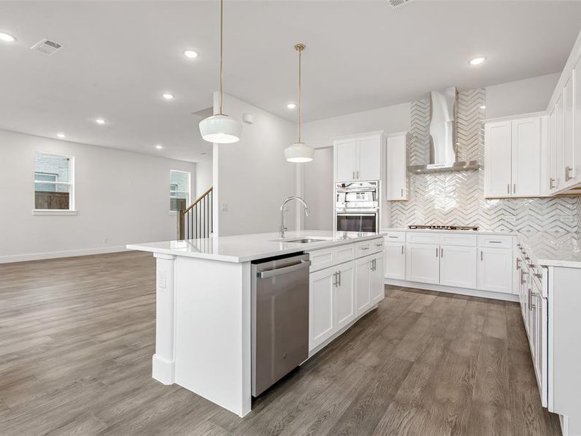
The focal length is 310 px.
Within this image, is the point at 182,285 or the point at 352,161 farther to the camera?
the point at 352,161

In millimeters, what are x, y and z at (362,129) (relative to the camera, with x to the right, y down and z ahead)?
(1282, -1580, 5590)

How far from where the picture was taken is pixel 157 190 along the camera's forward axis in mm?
9438

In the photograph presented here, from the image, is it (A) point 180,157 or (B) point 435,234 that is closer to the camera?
(B) point 435,234

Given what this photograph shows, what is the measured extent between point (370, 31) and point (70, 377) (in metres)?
3.88

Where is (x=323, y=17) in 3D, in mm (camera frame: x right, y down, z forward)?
(299, -1846, 2855)

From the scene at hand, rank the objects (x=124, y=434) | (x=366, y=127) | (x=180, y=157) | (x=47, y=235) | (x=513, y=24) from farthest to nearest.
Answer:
(x=180, y=157), (x=47, y=235), (x=366, y=127), (x=513, y=24), (x=124, y=434)

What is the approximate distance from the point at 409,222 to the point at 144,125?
5432 millimetres

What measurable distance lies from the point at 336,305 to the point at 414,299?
194cm

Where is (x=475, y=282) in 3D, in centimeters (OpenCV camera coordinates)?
(242, 84, 417)

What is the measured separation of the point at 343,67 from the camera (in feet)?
12.6

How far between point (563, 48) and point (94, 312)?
236 inches

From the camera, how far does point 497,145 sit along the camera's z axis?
13.7 feet

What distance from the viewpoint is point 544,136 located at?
3855mm

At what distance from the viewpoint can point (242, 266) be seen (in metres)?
1.70

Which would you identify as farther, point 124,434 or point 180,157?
point 180,157

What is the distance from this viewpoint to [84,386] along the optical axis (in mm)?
1966

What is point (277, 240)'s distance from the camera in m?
2.63

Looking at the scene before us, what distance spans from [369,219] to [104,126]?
553cm

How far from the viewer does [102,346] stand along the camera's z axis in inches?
100

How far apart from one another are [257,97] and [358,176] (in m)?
2.02

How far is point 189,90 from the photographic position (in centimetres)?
444

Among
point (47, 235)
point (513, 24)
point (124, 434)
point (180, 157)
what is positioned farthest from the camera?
point (180, 157)
